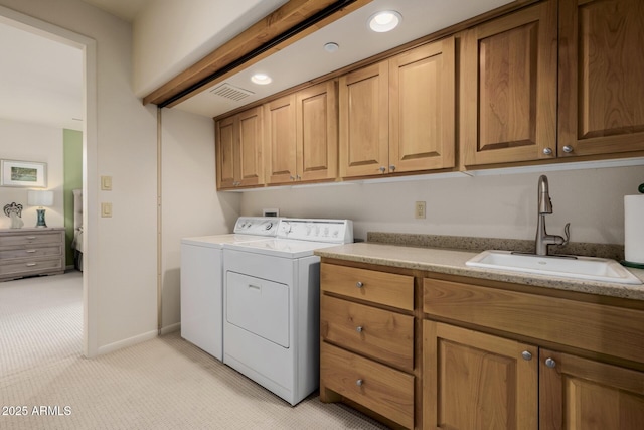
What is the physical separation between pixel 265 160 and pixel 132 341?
188 cm

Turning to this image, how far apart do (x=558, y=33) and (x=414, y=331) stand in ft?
4.67

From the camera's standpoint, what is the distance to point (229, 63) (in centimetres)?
193

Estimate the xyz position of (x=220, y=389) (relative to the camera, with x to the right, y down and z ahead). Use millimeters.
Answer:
(-643, 1107, 1873)

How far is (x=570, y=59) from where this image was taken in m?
1.22

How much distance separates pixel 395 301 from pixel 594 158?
3.37ft

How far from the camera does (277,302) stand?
1762 mm

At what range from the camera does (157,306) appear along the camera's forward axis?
2645 millimetres

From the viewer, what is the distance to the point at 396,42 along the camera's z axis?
5.39 ft

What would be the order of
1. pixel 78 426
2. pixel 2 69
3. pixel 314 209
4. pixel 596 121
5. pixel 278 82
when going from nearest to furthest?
pixel 596 121 → pixel 78 426 → pixel 278 82 → pixel 314 209 → pixel 2 69

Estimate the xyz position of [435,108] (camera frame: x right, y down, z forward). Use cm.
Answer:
(60, -57, 156)

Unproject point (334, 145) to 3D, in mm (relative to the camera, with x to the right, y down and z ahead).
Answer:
(86, -474, 2012)

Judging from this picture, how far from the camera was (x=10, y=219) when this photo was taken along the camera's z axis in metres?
4.81

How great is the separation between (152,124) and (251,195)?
1.10m

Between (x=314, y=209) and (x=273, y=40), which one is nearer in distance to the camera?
(x=273, y=40)

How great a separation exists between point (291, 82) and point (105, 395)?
2.37 meters

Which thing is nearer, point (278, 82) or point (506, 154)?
point (506, 154)

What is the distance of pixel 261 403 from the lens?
174 centimetres

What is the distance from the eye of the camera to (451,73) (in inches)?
58.9

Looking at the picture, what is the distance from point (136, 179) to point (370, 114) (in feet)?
6.64

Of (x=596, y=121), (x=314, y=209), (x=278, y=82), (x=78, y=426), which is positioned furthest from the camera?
(x=314, y=209)

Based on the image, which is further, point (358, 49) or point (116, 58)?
point (116, 58)

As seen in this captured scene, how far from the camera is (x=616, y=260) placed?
4.41 feet
